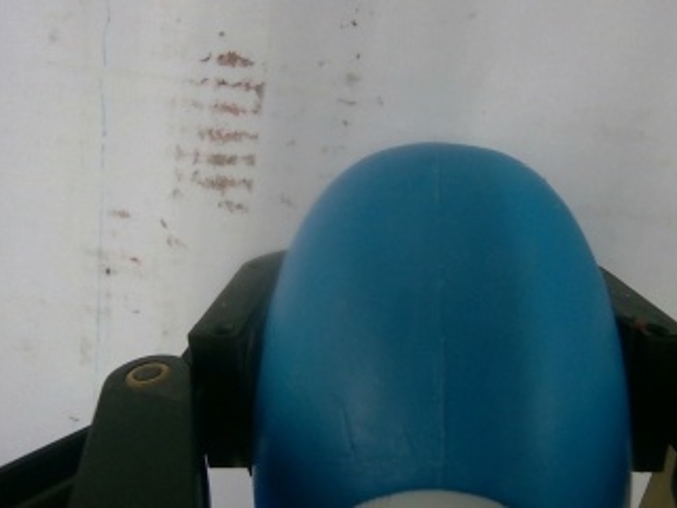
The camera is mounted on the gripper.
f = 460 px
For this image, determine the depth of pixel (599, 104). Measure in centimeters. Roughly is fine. about 19 cm
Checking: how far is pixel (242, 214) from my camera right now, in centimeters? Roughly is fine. about 22 cm
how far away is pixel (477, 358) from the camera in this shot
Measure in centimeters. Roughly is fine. about 7 cm
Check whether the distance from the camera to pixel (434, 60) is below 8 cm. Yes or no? no
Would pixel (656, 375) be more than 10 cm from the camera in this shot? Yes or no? no
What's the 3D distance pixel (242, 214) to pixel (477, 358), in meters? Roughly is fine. about 0.17 m
